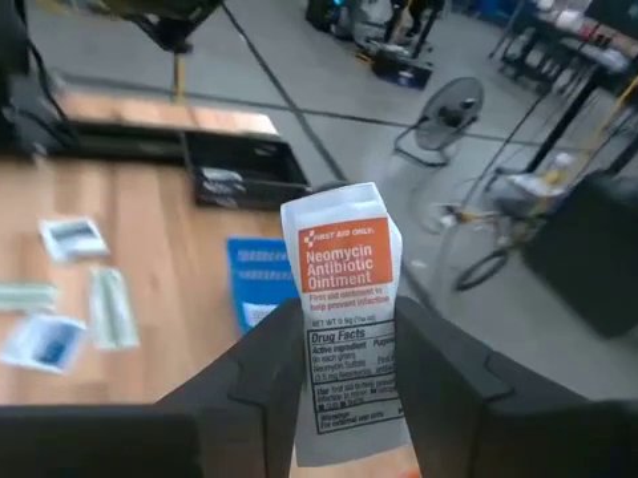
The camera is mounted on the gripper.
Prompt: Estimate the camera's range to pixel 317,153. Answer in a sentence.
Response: Relative to the camera, pixel 317,153 sits at a depth of 2.60 meters.

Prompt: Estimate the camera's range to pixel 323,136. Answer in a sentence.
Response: Relative to the camera, pixel 323,136 sits at a depth of 2.81 meters.

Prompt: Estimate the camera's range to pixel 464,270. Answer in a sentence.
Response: Relative to the camera, pixel 464,270 sits at a depth of 2.16 meters.

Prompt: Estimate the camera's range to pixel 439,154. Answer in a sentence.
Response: Relative to the camera, pixel 439,154 sits at a depth of 3.17 meters.

